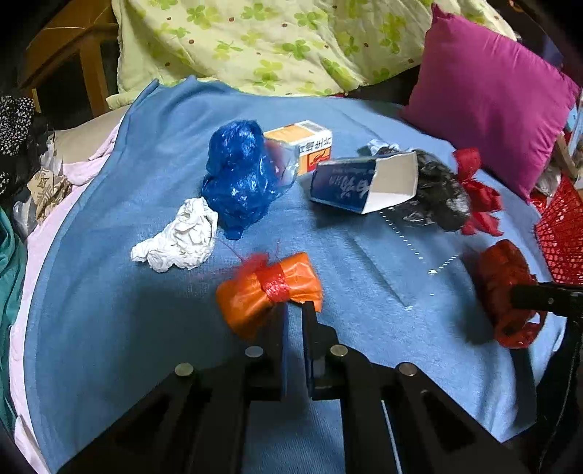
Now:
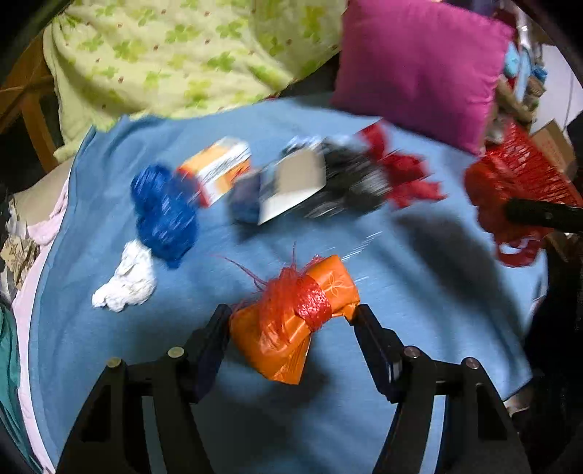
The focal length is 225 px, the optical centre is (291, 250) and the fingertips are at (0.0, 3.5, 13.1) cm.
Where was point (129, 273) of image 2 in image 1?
[187, 232]
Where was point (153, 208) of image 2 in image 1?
[234, 167]
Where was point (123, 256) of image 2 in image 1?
[181, 213]
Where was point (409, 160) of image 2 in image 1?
[489, 191]
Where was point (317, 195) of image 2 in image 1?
[409, 202]
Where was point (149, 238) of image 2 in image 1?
[221, 199]
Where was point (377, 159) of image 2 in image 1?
[461, 182]
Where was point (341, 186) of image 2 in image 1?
[432, 200]
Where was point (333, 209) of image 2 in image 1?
[422, 220]
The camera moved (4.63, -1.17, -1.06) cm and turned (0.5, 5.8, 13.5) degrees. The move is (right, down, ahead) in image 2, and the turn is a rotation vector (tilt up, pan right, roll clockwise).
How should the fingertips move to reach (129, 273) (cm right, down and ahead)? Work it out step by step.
Same point in image 1: (187, 232)
Lens distortion: too large to triangulate
Depth ≈ 16.1 cm
Right of the camera ≈ -14.5 cm
Down from the camera ≈ 2.1 cm
Offset = (right, down, depth) − fingertips = (-14.5, 2.1, 16.1) − (0.0, 3.5, 13.1) = (-14.5, -1.4, 3.0) cm
Between the fingers? no
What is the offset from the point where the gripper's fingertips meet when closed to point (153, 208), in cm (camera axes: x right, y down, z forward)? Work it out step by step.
Same point in image 1: (234, 167)
Lens distortion: too large to triangulate
Depth ≈ 16.4 cm
Right of the camera ≈ -11.8 cm
Down from the camera ≈ -3.6 cm
Offset = (right, down, depth) − fingertips = (-11.8, -3.6, 16.4) − (0.0, 3.5, 13.1) = (-11.8, -7.1, 3.3) cm
Between the fingers? no
